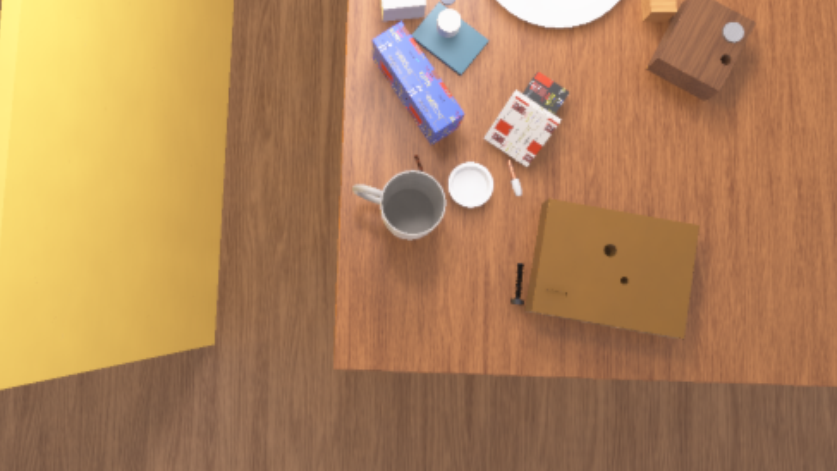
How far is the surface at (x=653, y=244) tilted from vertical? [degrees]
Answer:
90
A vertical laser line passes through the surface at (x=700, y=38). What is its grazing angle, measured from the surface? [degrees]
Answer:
90
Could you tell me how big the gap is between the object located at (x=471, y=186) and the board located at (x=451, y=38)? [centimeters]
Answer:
13.0
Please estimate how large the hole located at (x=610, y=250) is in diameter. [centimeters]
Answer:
1.8
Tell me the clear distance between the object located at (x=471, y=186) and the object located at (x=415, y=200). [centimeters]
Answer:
2.4
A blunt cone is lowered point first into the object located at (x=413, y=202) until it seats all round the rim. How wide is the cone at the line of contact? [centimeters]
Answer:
8.0
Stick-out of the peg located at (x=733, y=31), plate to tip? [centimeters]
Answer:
0.6
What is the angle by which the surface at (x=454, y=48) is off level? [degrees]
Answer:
0
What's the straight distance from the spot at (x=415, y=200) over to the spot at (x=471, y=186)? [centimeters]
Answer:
8.3
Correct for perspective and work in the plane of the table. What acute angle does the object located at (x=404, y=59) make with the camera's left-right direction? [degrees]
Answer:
56
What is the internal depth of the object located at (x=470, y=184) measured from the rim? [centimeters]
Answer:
1.3
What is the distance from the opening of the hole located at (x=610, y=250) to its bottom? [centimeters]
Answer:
2.7
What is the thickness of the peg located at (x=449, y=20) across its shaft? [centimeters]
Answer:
3.3
